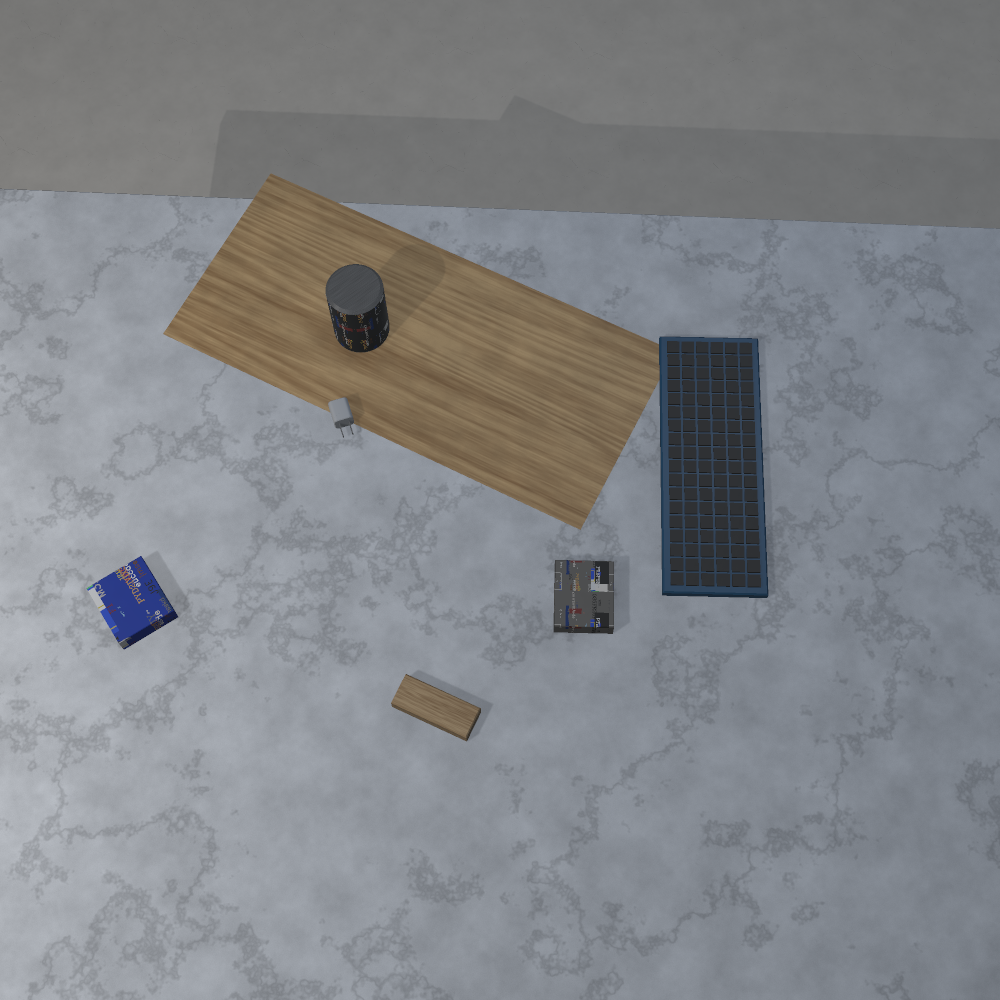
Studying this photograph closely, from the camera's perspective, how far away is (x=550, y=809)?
70.31 inches

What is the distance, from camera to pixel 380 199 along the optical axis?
2.852m

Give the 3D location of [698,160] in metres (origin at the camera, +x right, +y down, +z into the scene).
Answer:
(0.376, -0.644, 2.879)

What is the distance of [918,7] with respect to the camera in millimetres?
3010

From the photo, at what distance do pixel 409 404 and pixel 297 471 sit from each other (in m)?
0.171

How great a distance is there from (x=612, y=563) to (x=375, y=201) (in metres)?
1.226

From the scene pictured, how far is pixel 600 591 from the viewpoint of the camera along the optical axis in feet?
6.100

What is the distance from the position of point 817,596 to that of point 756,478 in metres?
0.167

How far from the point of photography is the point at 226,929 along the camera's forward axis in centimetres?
173.7

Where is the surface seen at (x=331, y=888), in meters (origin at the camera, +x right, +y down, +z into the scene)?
(-0.195, 0.449, 1.754)

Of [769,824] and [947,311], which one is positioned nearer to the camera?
[769,824]

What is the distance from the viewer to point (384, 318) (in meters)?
1.975

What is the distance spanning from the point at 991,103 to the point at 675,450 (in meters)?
1.405

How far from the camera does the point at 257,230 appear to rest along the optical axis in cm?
209.0

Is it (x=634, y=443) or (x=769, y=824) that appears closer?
(x=769, y=824)

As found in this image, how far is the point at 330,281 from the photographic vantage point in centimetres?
193.2
